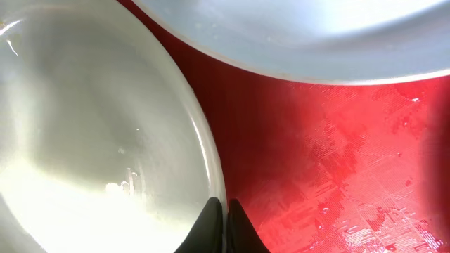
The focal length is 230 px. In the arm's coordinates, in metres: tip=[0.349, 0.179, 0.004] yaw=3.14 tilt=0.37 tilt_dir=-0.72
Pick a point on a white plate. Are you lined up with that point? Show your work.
White plate: at (111, 178)
Going straight down, the gripper lands at: (228, 198)
Error right in the picture ~ -0.063 m
Error up in the picture ~ 0.002 m
Picture right, in the arm's axes = (cos(yaw), sin(yaw)) = (cos(3.14), sin(3.14)) = (-1.000, 0.002)
Picture up, in the arm's axes = (-sin(yaw), cos(yaw)) = (-0.002, -1.000)
Move = error right * picture right + error up * picture up = -0.063 * (-1.000, 0.002) + 0.002 * (-0.002, -1.000) = (0.063, -0.002) m
New position = tip + move = (0.349, 0.179) + (0.063, -0.002) = (0.412, 0.177) m
Length of the move = sqrt(0.063**2 + (-0.002)**2) = 0.063 m
Lined up (within 0.02 m)? 0.063 >= 0.02, so no
